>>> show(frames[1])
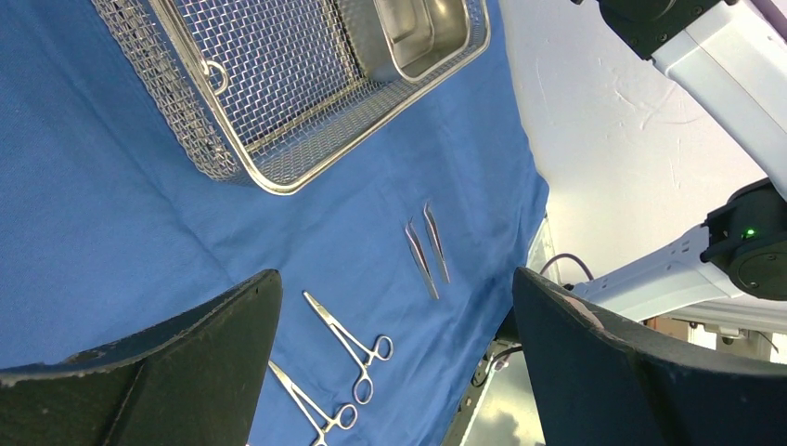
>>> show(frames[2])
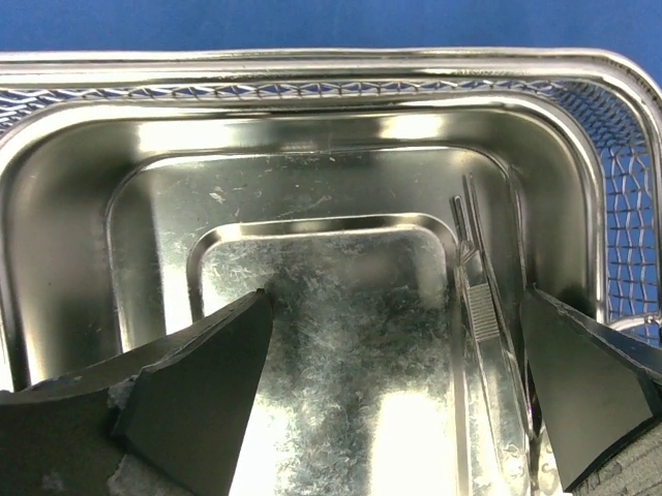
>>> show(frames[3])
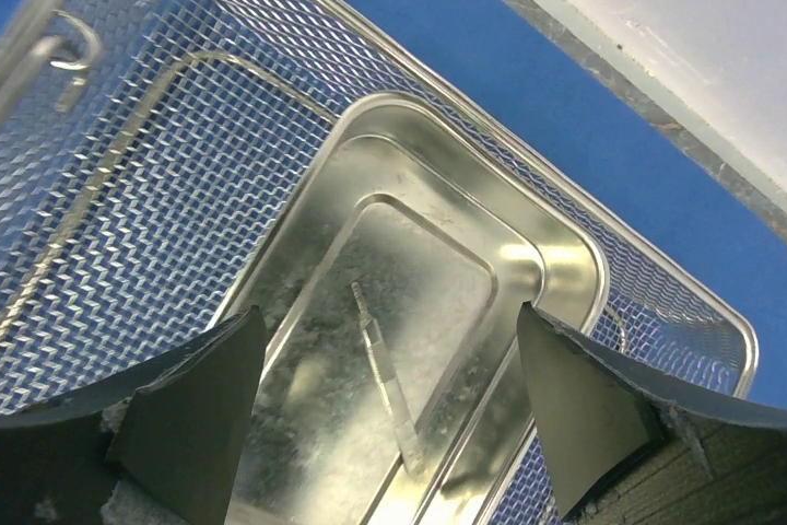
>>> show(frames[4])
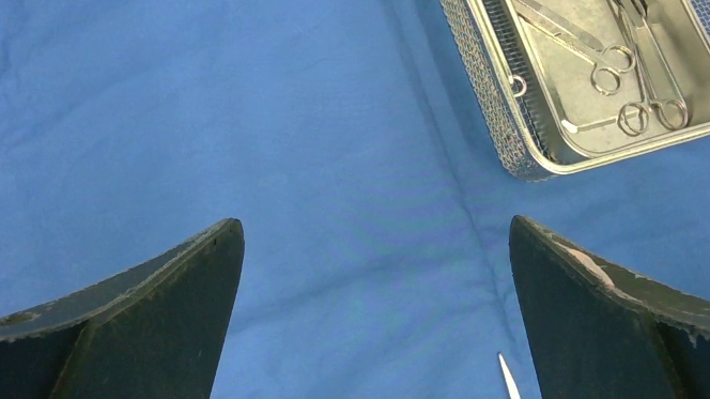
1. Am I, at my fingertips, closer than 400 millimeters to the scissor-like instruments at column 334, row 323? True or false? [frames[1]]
true
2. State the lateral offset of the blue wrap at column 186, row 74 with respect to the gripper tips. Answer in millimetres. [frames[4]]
left 155 millimeters
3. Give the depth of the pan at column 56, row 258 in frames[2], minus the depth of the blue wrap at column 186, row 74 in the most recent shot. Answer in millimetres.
-245 millimeters
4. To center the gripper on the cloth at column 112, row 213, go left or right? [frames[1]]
left
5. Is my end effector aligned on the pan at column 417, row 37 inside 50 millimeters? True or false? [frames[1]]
false
